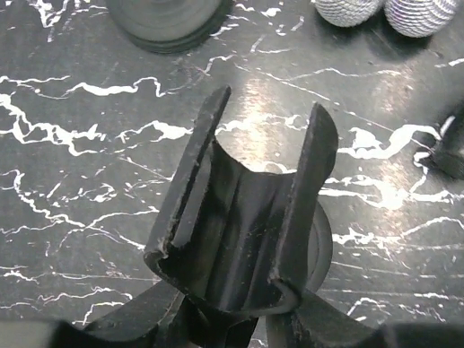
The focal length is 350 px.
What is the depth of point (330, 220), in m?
0.279
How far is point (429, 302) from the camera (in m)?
0.272
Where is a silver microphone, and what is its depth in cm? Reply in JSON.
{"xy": [346, 18], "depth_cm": 24.6}
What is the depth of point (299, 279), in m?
0.078
